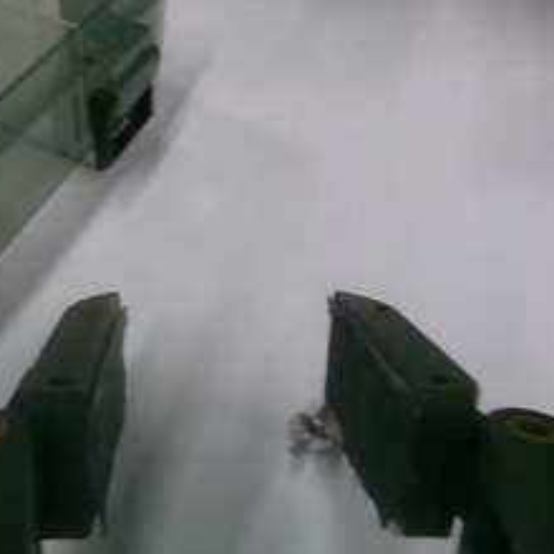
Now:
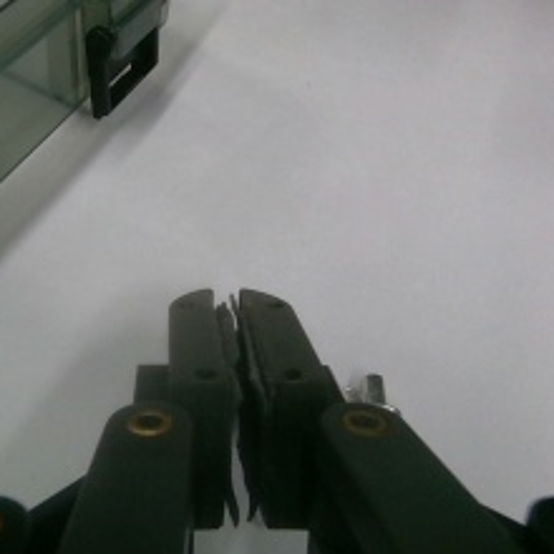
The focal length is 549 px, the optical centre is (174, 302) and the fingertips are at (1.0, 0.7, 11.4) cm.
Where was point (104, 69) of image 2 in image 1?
[106, 126]
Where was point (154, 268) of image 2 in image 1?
[166, 311]
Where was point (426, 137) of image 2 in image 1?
[408, 164]
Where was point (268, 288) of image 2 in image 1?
[273, 321]
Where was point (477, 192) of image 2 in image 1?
[460, 213]
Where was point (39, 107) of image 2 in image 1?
[45, 162]
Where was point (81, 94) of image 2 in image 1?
[84, 147]
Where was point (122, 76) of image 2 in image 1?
[122, 130]
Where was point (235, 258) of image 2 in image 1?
[241, 295]
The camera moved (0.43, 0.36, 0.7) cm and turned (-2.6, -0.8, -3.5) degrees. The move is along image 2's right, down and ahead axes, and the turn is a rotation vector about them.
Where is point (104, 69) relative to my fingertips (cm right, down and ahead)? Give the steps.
Match in image 1: (106, 126)
Lens distortion: small
Without the rotation = (106, 126) rotated by (2.6, 0.8, 3.5) degrees = (125, 95)
Parallax in y = 95 - 69 = 26 px
Pixels from centre = 95 - 302 = -207 px
Depth = (focal length × move down - pixels from centre × move ahead) / parallax = (549 × 0.36 - (-207) × 0.7) / 26 = (197.64 - (-144.9)) / 26 = 342.54 / 26 = 13.2 cm
Right of the camera = (x - centre x) × depth / focal length = (104 - 174) × 13.2 / 549 = -1.7 cm
Down from the camera = (y - centre y) × depth / focal length = (69 - 302) × 13.2 / 549 = -5.6 cm
From the fingertips = (right, down, depth) - fingertips = (-1.7, -5.6, 13.2) - (1.0, 0.7, 11.4) = (-2.7, -6.3, 1.8) cm
Would closing now pinch that exact spot? no
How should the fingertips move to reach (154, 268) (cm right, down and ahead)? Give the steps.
Match in image 1: (166, 311)
Lens distortion: small
Without the rotation = (166, 311) rotated by (2.6, 0.8, 3.5) degrees = (174, 286)
Parallax in x = 174 - 154 = 20 px
Pixels from centre = 174 - 174 = 0 px
Depth = (focal length × move right - pixels from centre × move ahead) / parallax = (549 × 0.43 - 0 × 0.7) / 20 = (236.07 - 0) / 20 = 236.07 / 20 = 11.8 cm
Right of the camera = (x - centre x) × depth / focal length = (154 - 174) × 11.8 / 549 = -0.4 cm
Down from the camera = (y - centre y) × depth / focal length = (268 - 302) × 11.8 / 549 = -0.7 cm
From the fingertips = (right, down, depth) - fingertips = (-0.4, -0.7, 11.8) - (1.0, 0.7, 11.4) = (-1.4, -1.4, 0.4) cm
Would closing now pinch that exact spot? maybe
